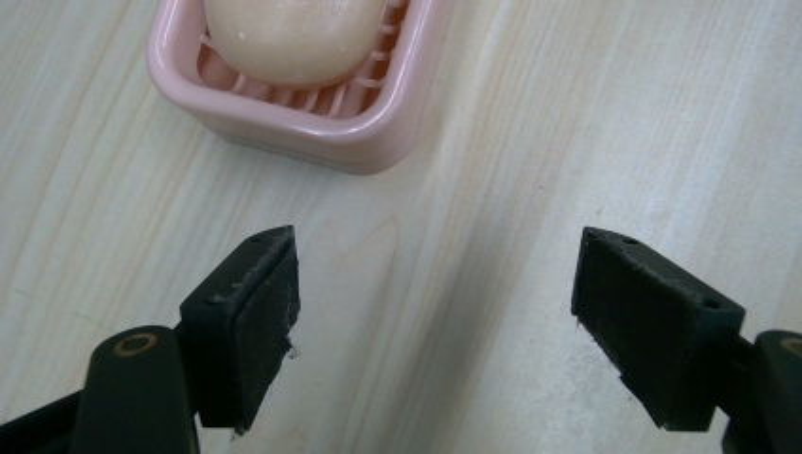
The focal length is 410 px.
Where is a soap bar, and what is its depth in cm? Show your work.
Position in the image: (296, 42)
Edges: (214, 43), (373, 43)
Size in the image = 373 - 214 = 159 px
Physical size ≈ 4.7 cm
Depth = focal length * physical size / size in the image = 410 * 4.7 / 159 = 12.1 cm
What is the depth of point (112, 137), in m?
0.16
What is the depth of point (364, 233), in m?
0.15
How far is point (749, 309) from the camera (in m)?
0.14
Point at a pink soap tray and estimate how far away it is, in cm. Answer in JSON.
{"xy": [343, 125], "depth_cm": 11.9}
